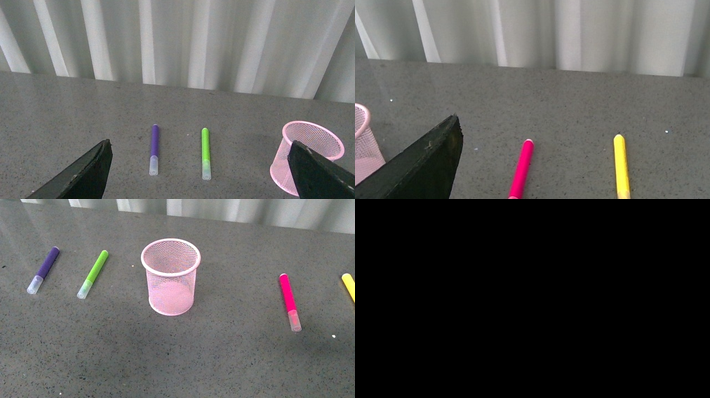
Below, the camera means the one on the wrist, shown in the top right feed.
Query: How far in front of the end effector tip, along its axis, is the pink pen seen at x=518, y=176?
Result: 0.215 m
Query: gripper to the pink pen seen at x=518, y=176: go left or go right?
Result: left
